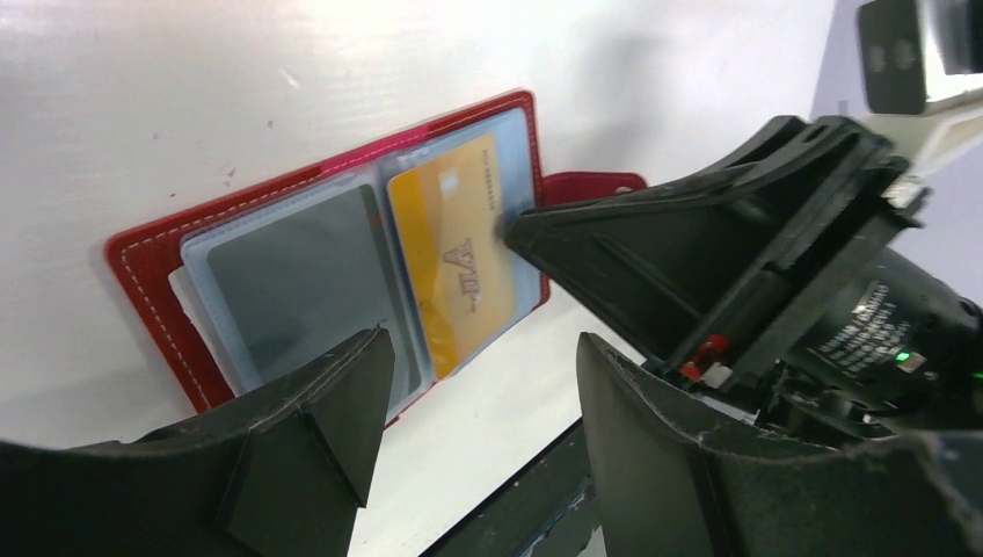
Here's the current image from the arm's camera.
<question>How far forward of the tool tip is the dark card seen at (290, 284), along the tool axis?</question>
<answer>Roughly 1.2 cm.</answer>
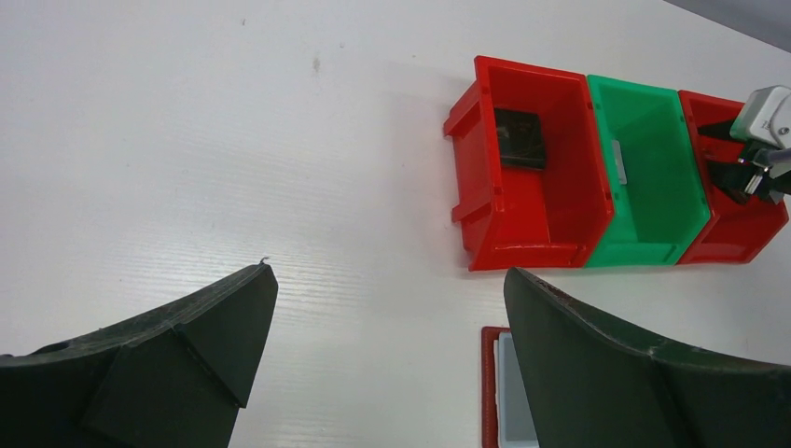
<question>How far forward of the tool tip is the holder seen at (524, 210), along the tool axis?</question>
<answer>Roughly 19.4 cm.</answer>
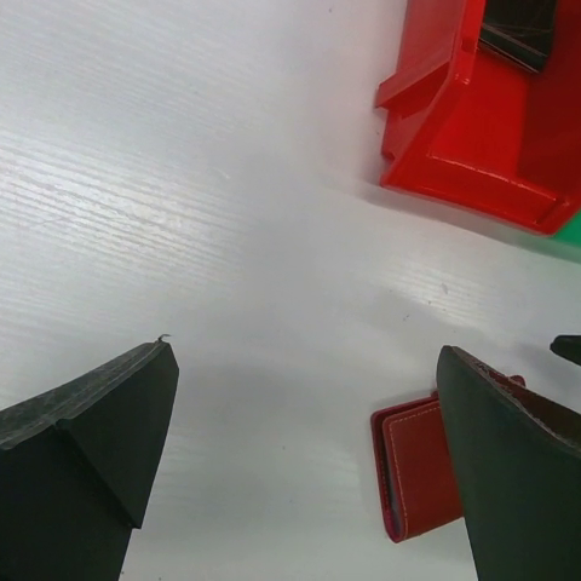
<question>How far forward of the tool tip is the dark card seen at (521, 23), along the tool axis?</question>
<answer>Roughly 24.9 cm.</answer>
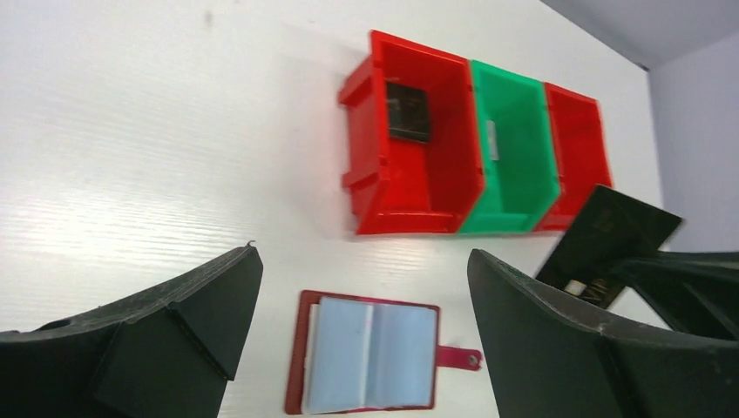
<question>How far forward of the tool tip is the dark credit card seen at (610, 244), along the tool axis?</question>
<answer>Roughly 5.9 cm.</answer>
